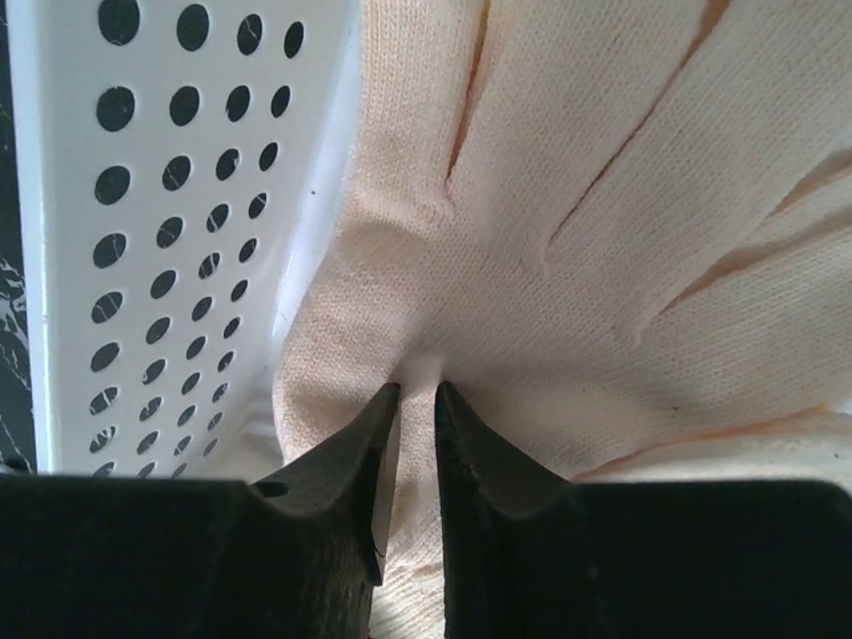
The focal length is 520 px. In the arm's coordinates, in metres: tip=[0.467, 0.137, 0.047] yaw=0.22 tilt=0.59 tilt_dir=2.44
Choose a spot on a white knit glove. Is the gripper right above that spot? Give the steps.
White knit glove: pixel (581, 238)
Spot straight below the gripper: (418, 393)
Offset right in the picture: about 0.040 m
Offset up in the picture: about 0.050 m
Picture right, in the arm's axes = (cos(yaw), sin(yaw)) = (cos(0.22), sin(0.22)) = (0.976, 0.218)
Picture up, in the arm's axes = (-sin(yaw), cos(yaw)) = (-0.218, 0.976)
Move = offset right * picture right + offset up * picture up = 0.040 * (0.976, 0.218) + 0.050 * (-0.218, 0.976) = (0.028, 0.058) m
Goal = tip + move = (0.467, 0.137) + (0.028, 0.058) = (0.495, 0.195) m
Length of the move = sqrt(0.028^2 + 0.058^2) = 0.064 m
Lined up (within 0.02 m)? 0.064 >= 0.02, so no
